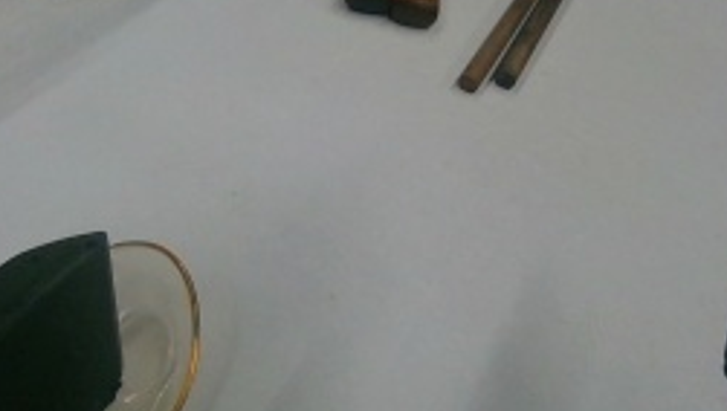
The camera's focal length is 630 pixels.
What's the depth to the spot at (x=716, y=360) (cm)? Close to 15.5 cm.
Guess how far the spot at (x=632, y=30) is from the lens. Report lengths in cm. Roughly 24.2 cm.
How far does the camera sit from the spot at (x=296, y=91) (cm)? It's roughly 19.7 cm from the lens.
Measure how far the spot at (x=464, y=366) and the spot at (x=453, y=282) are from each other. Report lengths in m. Somewhere around 0.023 m.
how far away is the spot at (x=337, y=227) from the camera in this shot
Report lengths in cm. Approximately 16.7 cm.
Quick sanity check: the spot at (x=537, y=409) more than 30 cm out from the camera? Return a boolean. false
